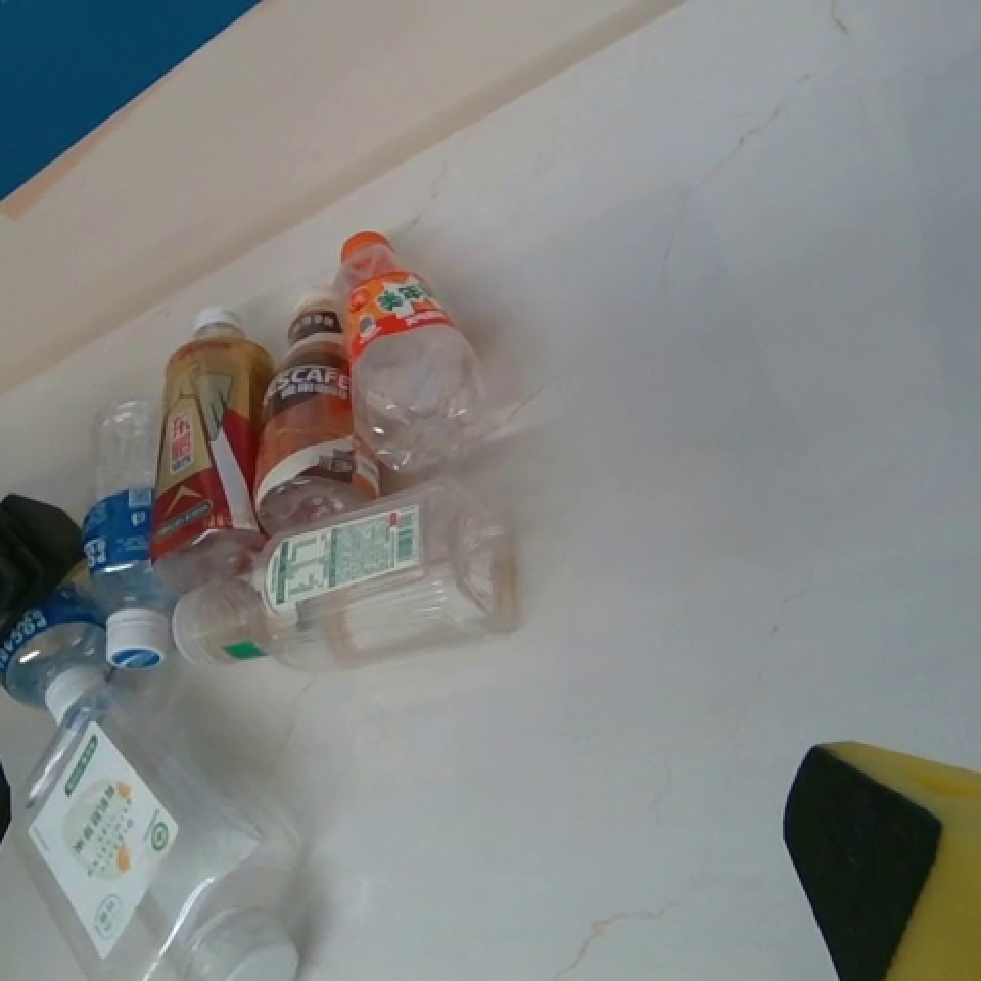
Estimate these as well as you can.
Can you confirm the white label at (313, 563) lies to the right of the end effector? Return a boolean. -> False
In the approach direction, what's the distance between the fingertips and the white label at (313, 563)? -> Close to 21.3 cm.
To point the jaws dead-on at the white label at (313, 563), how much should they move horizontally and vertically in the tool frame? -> Shift 3.3 cm left and 10.3 cm down.
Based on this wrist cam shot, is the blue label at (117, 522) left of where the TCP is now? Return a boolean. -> True
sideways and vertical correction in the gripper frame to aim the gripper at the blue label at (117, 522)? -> Move 14.7 cm left and 13.5 cm down.
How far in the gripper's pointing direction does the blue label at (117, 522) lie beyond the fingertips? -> It's 30.5 cm.
